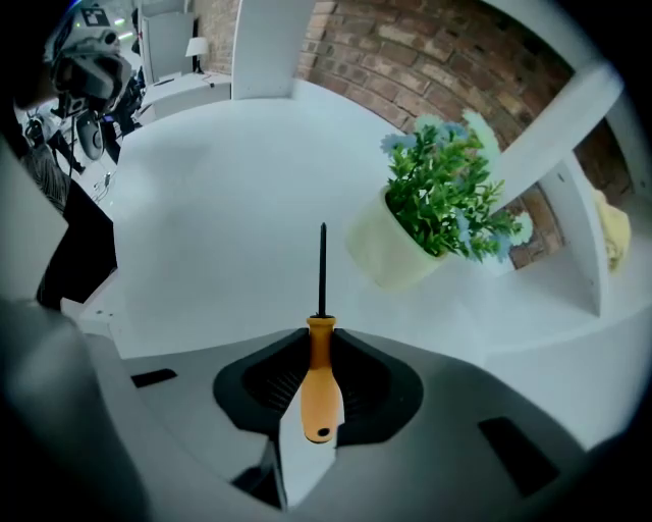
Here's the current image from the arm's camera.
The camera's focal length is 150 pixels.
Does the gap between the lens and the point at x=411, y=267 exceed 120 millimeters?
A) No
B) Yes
B
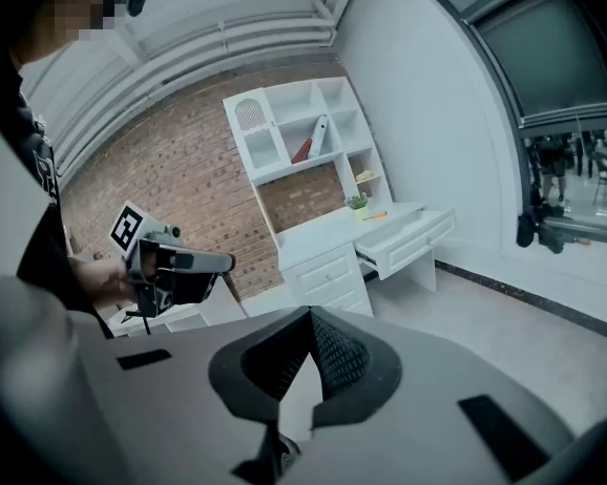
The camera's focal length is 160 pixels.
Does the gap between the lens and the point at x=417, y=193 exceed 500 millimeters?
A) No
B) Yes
B
